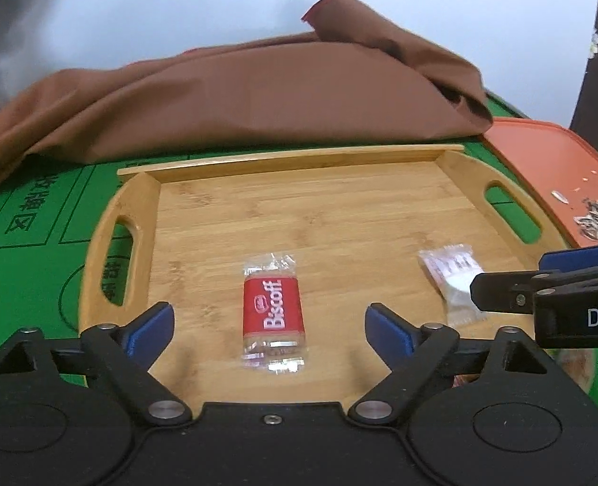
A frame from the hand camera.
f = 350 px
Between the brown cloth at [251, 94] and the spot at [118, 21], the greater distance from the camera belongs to the spot at [118, 21].
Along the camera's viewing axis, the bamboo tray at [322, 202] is 30.2 cm out.
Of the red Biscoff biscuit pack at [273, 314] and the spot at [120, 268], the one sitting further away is the spot at [120, 268].
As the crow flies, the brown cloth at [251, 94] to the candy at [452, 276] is 29.4 cm.
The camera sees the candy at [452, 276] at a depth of 22.0 cm.
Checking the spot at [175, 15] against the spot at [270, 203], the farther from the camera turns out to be the spot at [175, 15].
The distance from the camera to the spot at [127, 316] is 19.4 cm.
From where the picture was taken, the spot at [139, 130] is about 34.8 cm away.
